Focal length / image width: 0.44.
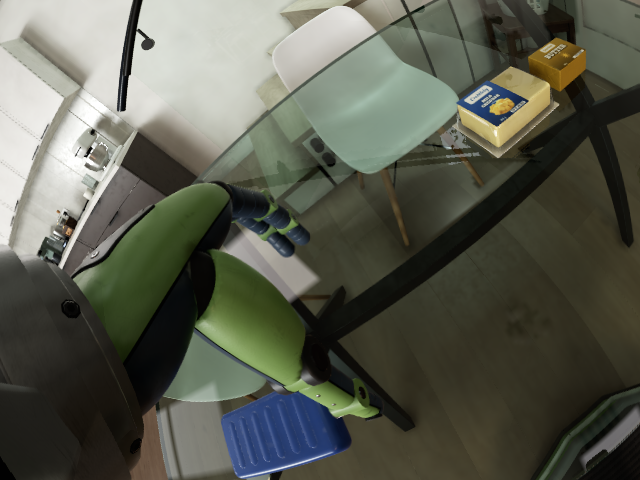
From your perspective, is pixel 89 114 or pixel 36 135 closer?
pixel 36 135

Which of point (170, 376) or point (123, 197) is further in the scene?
point (123, 197)

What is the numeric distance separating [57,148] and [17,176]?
0.437m

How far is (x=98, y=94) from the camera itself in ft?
4.780

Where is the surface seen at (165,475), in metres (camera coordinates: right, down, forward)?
(-1.048, 1.597, 1.215)

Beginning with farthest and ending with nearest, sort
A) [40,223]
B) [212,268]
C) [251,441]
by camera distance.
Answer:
[40,223], [251,441], [212,268]

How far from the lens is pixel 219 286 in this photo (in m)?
0.076

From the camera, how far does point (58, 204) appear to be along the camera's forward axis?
1818mm

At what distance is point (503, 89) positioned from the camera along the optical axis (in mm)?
279

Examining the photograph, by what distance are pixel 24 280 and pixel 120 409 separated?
1.11 inches

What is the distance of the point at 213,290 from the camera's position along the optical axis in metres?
0.076

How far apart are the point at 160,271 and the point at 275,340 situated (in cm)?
4.3

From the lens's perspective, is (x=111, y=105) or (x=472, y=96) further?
(x=111, y=105)

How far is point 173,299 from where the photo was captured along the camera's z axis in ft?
0.199

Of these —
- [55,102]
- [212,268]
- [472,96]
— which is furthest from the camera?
[55,102]

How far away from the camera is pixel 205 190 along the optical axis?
0.104m

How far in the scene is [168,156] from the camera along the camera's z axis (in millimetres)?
2045

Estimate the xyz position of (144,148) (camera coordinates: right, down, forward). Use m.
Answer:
(-1.340, -0.699, 1.773)

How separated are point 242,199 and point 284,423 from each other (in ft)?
0.798

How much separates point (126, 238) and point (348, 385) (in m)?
0.108

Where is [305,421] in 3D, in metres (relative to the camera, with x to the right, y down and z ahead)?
(-0.015, 0.183, 0.242)

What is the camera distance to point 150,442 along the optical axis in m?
1.425

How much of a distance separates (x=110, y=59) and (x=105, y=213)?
1.151 meters
